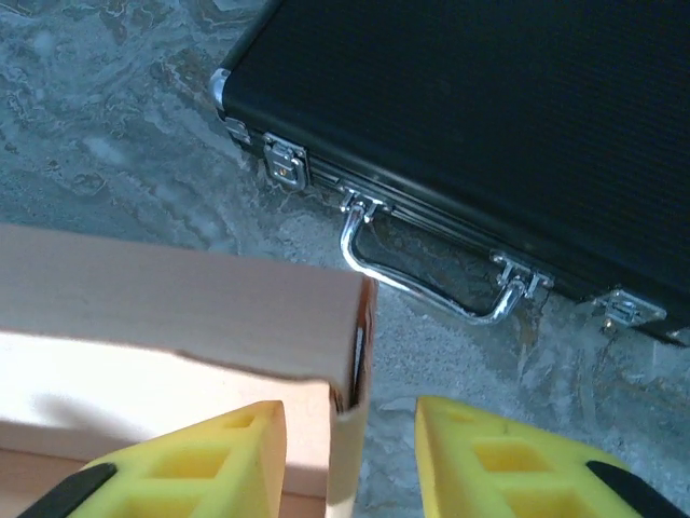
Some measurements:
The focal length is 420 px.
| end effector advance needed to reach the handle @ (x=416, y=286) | 0.143 m |
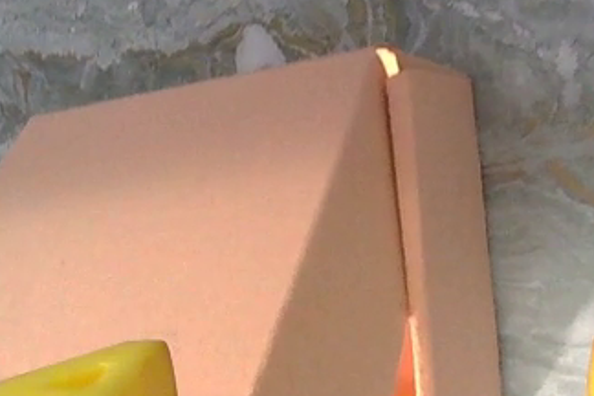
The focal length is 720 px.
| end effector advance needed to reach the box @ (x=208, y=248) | 0.056 m |
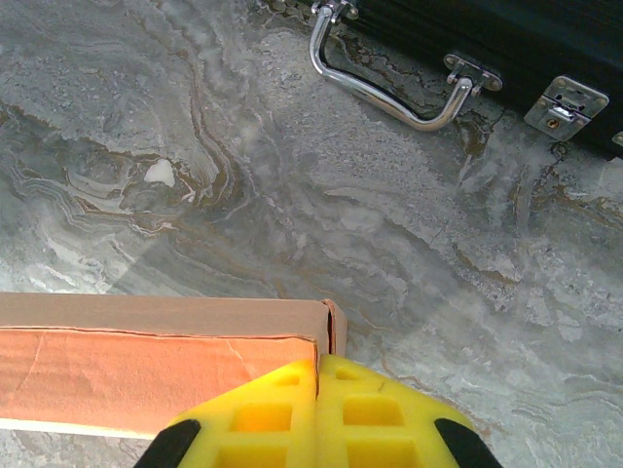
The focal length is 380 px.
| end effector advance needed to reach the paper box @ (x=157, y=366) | 0.017 m |
